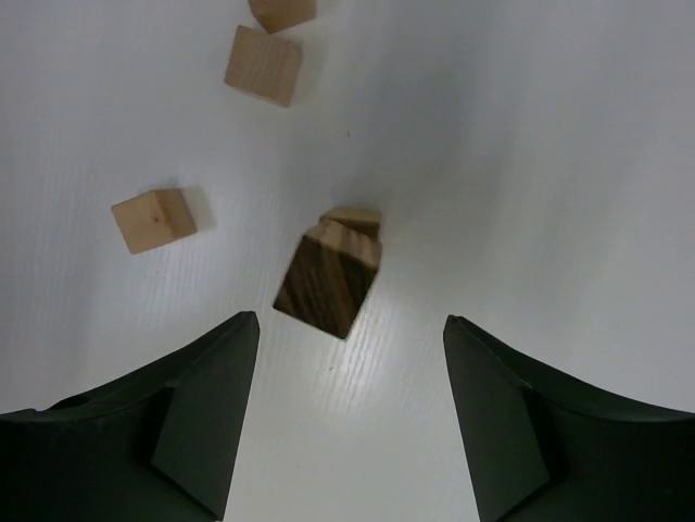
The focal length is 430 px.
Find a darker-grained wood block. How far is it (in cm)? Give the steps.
Pixel: (333, 266)
Edge pixels: (293, 259), (367, 293)
Size in the image = √((367 − 293)² + (293 − 259)²) = 81 px
Physical size ≈ 2.8 cm
Distance from the camera = focal length × physical size / size in the image = 430 × 2.8 / 81 = 14.9 cm
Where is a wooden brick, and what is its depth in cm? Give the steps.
Pixel: (155, 218)
Edge pixels: (121, 232), (187, 206)
Size in the image = √((187 − 121)² + (232 − 206)²) = 71 px
Physical size ≈ 4.0 cm
Distance from the camera = focal length × physical size / size in the image = 430 × 4.0 / 71 = 24.2 cm
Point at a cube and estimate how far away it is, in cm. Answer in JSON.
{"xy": [276, 15], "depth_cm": 22.2}
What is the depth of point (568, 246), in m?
0.253
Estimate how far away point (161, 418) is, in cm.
7.6
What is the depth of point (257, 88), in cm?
22.2
